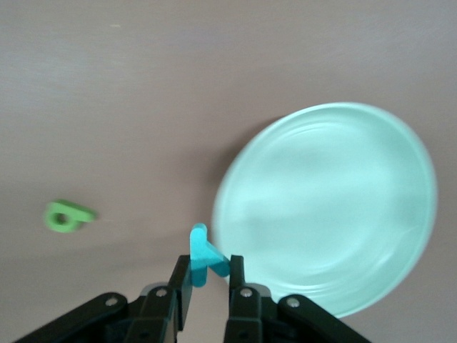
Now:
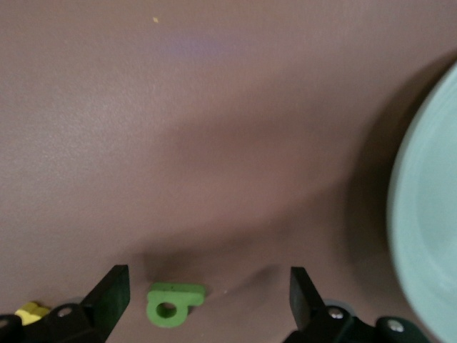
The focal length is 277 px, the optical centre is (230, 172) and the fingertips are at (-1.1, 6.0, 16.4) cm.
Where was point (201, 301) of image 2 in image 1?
[90, 220]
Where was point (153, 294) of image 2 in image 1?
[53, 204]
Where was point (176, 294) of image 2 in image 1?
[71, 209]
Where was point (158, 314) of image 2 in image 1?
[51, 220]
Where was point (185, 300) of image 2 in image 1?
[77, 215]
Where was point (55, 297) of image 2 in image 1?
out of view
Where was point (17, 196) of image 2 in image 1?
out of view
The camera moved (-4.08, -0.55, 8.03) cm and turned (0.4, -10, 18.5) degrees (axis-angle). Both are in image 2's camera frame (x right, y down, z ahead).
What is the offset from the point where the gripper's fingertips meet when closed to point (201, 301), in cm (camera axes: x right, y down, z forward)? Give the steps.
Same point in image 1: (90, 220)
Lens distortion: small
Without the rotation = (90, 220) rotated by (-0.4, 10, -18.5) degrees = (166, 251)
Parallax in y = 251 - 301 = -50 px
Pixels from centre = 251 - 172 = 79 px
Depth = (focal length · move down - pixels from centre · move ahead) / parallax = (277 · (-0.55) - 79 · 8.03) / (-50) = (-152.35 - 634.37) / (-50) = -786.72 / (-50) = 15.7 cm
Right of the camera = (x - centre x) · depth / focal length = (201 - 230) · 15.7 / 277 = -1.6 cm
Down from the camera = (y - centre y) · depth / focal length = (301 - 172) · 15.7 / 277 = 7.3 cm
Offset = (right, down, depth) - fingertips = (-1.6, 7.3, 15.7) - (-1.1, 6.0, 16.4) = (-0.5, 1.3, -0.7) cm
If I closed now, would that point be between the fingertips? maybe
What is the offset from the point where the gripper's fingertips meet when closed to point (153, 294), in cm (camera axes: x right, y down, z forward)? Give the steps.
Same point in image 1: (53, 204)
Lens distortion: small
Without the rotation = (53, 204) rotated by (-0.4, 10, -18.5) degrees = (131, 246)
Parallax in y = 246 - 294 = -48 px
Pixels from centre = 246 - 172 = 74 px
Depth = (focal length · move down - pixels from centre · move ahead) / parallax = (277 · (-0.55) - 74 · 8.03) / (-48) = (-152.35 - 594.22) / (-48) = -746.57 / (-48) = 15.6 cm
Right of the camera = (x - centre x) · depth / focal length = (153 - 230) · 15.6 / 277 = -4.3 cm
Down from the camera = (y - centre y) · depth / focal length = (294 - 172) · 15.6 / 277 = 6.9 cm
Offset = (right, down, depth) - fingertips = (-4.3, 6.9, 15.6) - (-1.1, 6.0, 16.4) = (-3.2, 0.9, -0.8) cm
If I closed now, would that point be between the fingertips? maybe
